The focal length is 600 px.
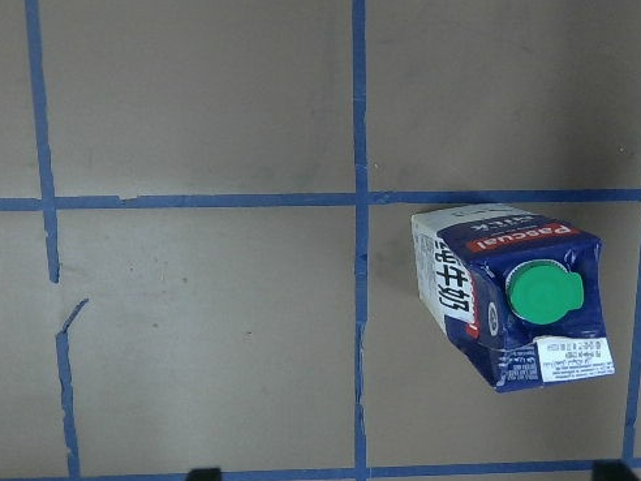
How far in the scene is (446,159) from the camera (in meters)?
0.478

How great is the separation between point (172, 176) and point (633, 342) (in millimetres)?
410

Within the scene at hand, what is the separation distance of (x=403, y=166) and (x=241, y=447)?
0.276m

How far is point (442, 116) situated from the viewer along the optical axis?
1.552ft

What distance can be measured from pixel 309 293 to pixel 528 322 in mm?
229

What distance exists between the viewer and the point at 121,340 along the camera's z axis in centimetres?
50.7

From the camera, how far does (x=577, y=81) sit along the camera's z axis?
0.466 m

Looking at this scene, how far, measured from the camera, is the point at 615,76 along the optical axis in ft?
1.526

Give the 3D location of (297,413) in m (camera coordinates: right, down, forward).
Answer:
(-0.019, 0.149, 0.515)

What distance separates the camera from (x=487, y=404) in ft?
1.678

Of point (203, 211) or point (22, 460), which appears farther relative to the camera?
point (22, 460)

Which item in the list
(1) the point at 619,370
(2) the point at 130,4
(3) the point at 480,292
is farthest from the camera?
(1) the point at 619,370

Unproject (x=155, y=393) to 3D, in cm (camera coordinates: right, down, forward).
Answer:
(-13.8, 12.8, 51.4)

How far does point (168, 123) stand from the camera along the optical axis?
0.478 m

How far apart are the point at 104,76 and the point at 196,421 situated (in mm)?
288

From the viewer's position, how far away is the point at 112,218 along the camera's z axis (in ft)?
1.610

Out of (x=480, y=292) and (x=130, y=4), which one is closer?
(x=480, y=292)

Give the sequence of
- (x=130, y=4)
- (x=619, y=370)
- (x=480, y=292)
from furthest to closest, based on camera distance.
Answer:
(x=619, y=370) → (x=130, y=4) → (x=480, y=292)

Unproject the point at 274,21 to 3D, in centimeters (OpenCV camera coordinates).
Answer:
(-3.5, -16.6, 46.4)

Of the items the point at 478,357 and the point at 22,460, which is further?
the point at 22,460

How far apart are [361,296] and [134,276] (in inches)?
7.26

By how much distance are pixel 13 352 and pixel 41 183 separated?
5.62 inches

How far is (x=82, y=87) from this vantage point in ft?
1.558
